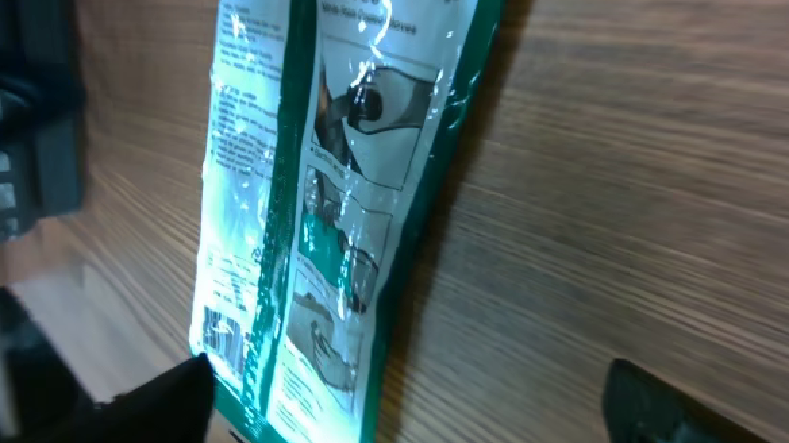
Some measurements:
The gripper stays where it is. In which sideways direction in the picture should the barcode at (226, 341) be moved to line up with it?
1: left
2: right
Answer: 2
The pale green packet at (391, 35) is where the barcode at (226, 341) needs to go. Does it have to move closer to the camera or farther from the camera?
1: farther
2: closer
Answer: 2
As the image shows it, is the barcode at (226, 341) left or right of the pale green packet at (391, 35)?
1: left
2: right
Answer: 1
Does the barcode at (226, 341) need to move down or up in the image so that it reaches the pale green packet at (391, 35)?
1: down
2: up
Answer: 2
